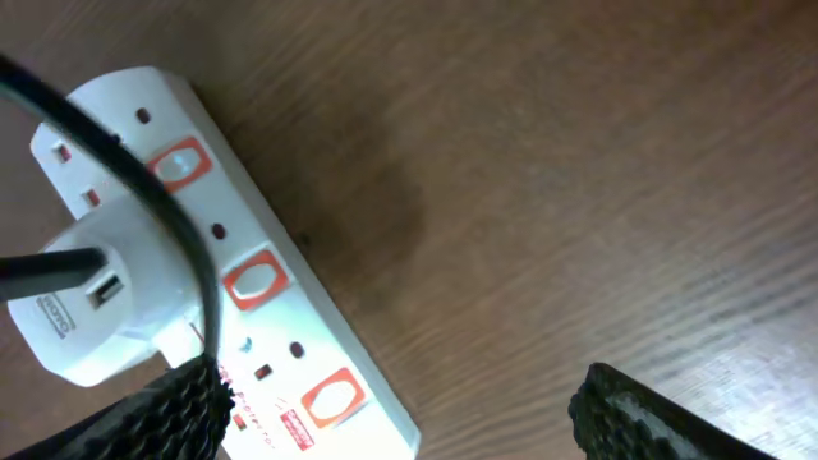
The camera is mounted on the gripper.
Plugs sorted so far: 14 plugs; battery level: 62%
so is the white adapter at [90, 307] left of the tool tip or what

yes

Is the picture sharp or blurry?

The picture is somewhat soft and blurry overall.

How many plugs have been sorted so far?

14 plugs

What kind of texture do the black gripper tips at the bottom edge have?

They have a bumpy, ridged texture.

Robot, how far forward along the tool axis is the white adapter at [90, 307] from your fingertips? Use a full sentence.

Only counting the approach direction, the white adapter at [90, 307] is forward of the fingertip plane by 39 mm.

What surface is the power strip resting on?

A brown wood-grain surface

